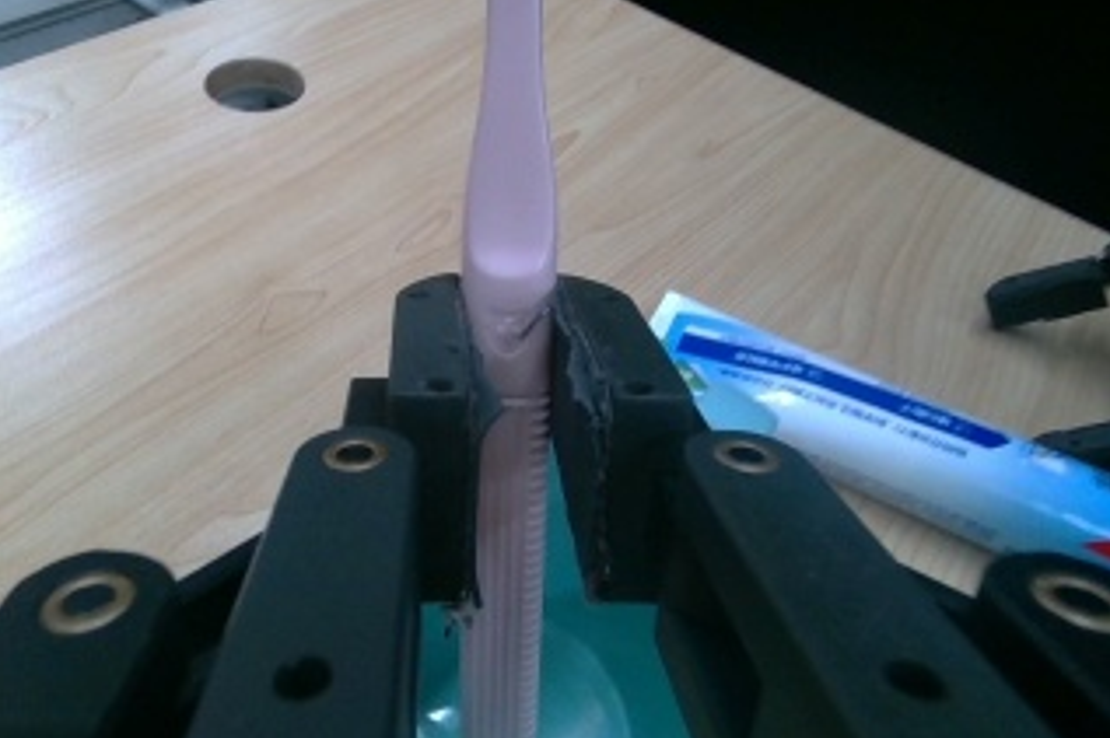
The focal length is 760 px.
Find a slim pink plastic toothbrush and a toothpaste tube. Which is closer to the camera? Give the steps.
Slim pink plastic toothbrush: pixel (512, 183), depth ≈ 8.9 cm
Toothpaste tube: pixel (1024, 501), depth ≈ 23.5 cm
Depths: 8.9 < 23.5
Closer: slim pink plastic toothbrush
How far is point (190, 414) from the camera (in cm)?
25.3
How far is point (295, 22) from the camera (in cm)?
42.2
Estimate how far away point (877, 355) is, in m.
0.309
